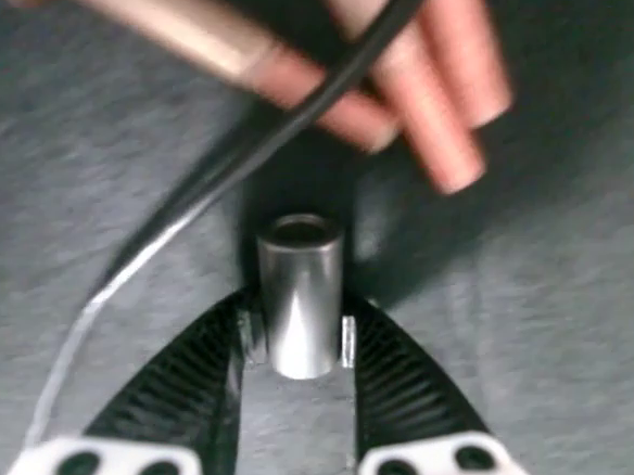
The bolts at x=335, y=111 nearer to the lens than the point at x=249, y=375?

yes

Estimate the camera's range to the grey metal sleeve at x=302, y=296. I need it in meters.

0.110 meters

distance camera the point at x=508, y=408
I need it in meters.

0.157 meters

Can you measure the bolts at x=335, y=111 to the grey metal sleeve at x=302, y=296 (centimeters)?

4.1 centimeters

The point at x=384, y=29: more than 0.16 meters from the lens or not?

no

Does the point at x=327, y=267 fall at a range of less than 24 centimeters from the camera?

yes

